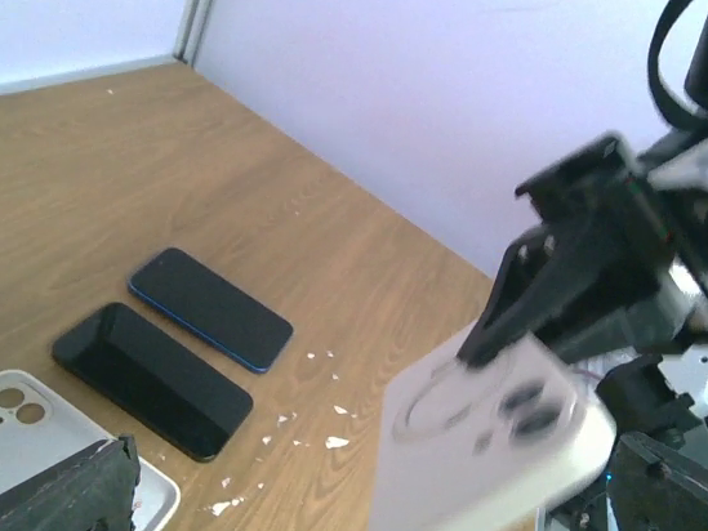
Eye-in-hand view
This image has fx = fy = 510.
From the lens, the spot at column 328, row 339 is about 51.7 cm away.
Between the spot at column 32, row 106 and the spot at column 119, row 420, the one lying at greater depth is the spot at column 32, row 106.
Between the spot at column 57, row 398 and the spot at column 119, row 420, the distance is 4.3 cm.
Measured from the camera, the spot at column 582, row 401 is 13.0 cm away.
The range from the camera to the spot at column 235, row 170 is 65.1 cm.
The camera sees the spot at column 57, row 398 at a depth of 34.4 cm.
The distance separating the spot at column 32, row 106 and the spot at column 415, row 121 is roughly 48.3 cm.
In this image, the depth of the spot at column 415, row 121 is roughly 75.5 cm.
